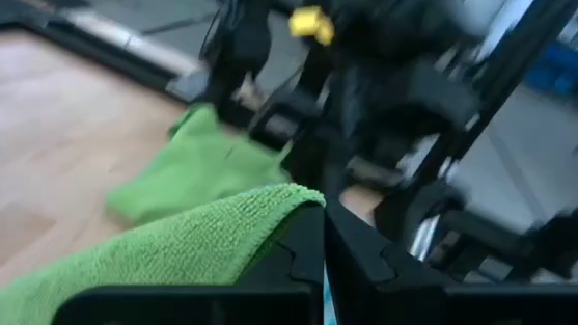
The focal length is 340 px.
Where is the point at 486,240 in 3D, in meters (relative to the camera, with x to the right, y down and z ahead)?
(0.318, 0.126, 0.535)

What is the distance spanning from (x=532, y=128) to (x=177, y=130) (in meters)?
4.818

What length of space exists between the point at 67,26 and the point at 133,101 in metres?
0.237

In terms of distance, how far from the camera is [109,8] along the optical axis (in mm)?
2969

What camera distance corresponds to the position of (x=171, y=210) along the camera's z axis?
0.351 metres

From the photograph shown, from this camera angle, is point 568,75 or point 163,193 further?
point 568,75

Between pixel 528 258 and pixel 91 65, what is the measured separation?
78.8 cm

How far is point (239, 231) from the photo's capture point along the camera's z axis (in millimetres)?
91

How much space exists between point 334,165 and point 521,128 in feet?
15.313

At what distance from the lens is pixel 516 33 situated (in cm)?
39.7

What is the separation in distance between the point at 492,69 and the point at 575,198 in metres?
3.369

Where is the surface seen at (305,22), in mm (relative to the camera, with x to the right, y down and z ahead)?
(16, -132, 314)

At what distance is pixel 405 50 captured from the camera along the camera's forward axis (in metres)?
0.257

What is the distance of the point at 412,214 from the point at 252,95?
0.415 meters

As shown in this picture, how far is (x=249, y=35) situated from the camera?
0.488m

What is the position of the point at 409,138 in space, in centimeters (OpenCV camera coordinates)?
(9.0, -1.8, 25.1)

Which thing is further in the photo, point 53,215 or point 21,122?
point 21,122

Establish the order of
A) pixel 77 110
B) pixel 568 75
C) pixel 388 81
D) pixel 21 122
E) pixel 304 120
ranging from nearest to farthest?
pixel 304 120 < pixel 388 81 < pixel 21 122 < pixel 77 110 < pixel 568 75

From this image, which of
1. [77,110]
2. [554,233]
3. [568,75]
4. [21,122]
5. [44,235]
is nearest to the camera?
[44,235]

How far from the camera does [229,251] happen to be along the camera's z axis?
0.290ft

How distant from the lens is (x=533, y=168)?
310.9 cm

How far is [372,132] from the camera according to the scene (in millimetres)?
247

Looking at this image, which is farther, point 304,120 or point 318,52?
point 318,52
